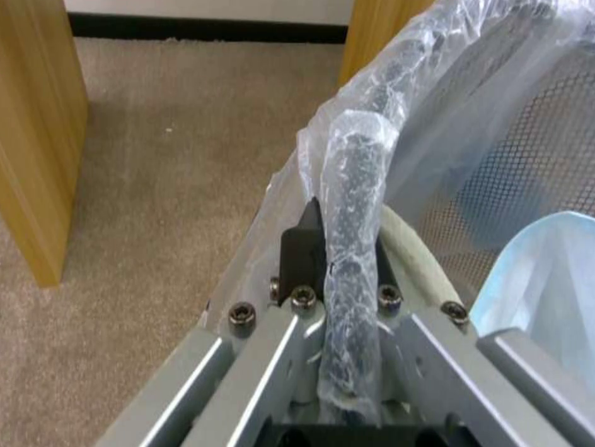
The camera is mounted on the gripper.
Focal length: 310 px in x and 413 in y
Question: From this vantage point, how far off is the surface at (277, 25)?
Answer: Approx. 91.9 centimeters.

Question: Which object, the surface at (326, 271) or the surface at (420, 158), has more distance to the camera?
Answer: The surface at (420, 158).

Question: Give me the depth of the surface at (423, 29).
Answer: Approx. 11.2 centimeters.

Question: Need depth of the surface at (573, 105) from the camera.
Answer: Approx. 15.7 centimeters.

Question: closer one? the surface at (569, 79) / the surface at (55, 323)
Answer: The surface at (569, 79).

